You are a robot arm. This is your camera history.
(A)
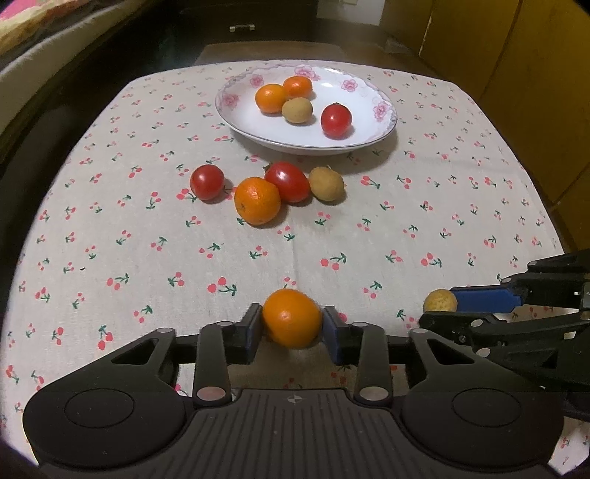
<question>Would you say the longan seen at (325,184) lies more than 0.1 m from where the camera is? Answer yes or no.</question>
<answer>yes</answer>
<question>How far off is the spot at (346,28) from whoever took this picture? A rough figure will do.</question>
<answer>about 1.11 m</answer>
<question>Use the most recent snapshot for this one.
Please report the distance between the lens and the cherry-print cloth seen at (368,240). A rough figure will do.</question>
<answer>about 0.21 m</answer>
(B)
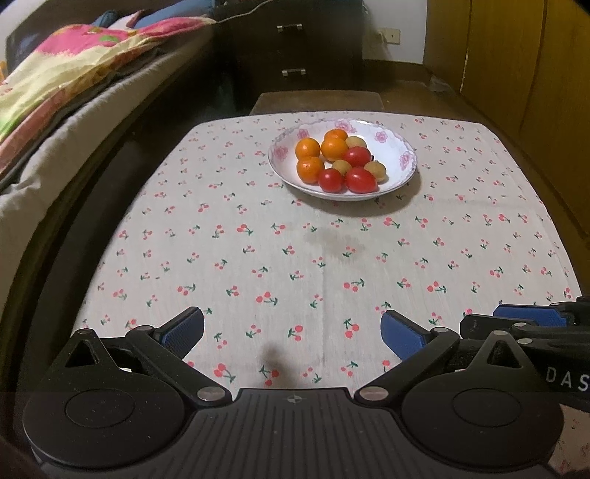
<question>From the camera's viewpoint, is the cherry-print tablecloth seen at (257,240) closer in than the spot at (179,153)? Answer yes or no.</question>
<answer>yes</answer>
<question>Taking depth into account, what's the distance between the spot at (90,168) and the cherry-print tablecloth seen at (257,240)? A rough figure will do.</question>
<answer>about 0.28 m</answer>
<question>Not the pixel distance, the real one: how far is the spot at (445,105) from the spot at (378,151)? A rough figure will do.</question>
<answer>about 1.11 m</answer>
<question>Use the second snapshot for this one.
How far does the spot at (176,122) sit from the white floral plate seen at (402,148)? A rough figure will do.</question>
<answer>about 0.52 m</answer>
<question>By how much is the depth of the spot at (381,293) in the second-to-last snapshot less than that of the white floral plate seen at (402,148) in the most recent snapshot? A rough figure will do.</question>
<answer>0.15 m</answer>
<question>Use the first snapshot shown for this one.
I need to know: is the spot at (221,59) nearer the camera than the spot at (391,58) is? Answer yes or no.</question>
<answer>yes</answer>
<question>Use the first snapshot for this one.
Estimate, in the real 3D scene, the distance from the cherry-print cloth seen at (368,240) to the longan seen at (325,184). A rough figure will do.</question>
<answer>about 0.06 m</answer>
